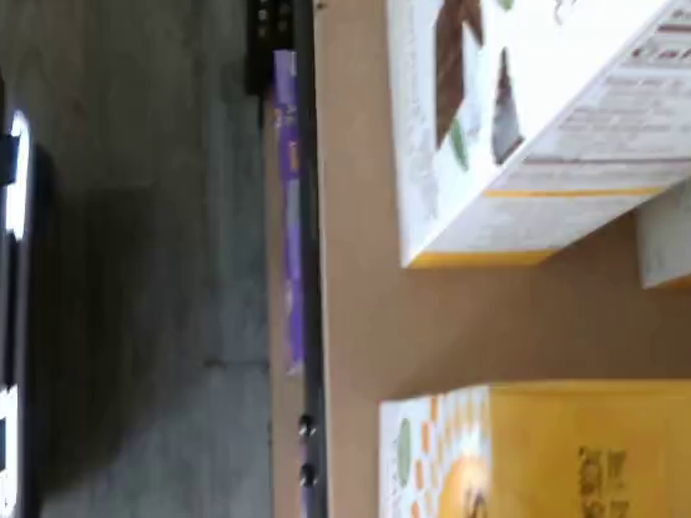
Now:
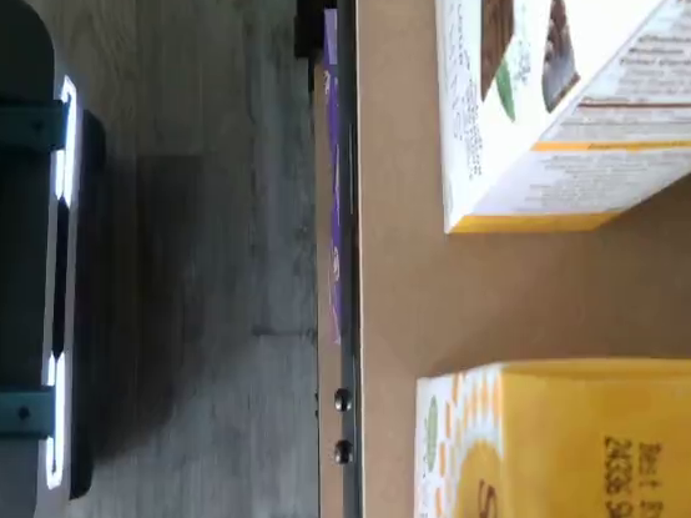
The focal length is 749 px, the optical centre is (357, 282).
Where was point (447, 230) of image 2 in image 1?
[404, 265]
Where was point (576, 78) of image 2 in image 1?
[521, 139]
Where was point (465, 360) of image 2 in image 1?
[425, 385]
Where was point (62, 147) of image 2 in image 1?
[13, 182]
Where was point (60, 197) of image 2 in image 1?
[10, 232]
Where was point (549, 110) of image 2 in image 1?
[498, 164]
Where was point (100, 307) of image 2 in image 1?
[47, 342]
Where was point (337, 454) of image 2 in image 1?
[302, 478]
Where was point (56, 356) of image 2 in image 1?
[7, 389]
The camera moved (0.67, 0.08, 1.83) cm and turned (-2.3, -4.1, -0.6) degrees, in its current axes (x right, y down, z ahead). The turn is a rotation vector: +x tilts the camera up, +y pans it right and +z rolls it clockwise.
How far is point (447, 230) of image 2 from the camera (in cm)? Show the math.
Same point in image 1: (404, 265)
Lens distortion: small
With the camera's turn undone = (404, 265) rotated by (2.3, 4.1, 0.6) degrees = (459, 235)
Parallax in x = 459 - 447 = 12 px
Pixels from centre = 459 - 357 = 102 px
Depth = (focal length · move right - pixels from centre · move ahead) / parallax = (749 · 0.67 - 102 · 1.83) / 12 = (501.83 - 186.66) / 12 = 315.17 / 12 = 26.3 cm
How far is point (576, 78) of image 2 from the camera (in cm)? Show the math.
Same point in image 1: (521, 139)
Lens distortion: small
With the camera's turn undone = (521, 139) rotated by (2.3, 4.1, 0.6) degrees = (582, 107)
Parallax in y = 107 - 78 = 29 px
Pixels from centre = 107 - 282 = -175 px
Depth = (focal length · move down - pixels from centre · move ahead) / parallax = (749 · 0.08 - (-175) · 1.83) / 29 = (59.92 - (-320.25)) / 29 = 380.17 / 29 = 13.1 cm
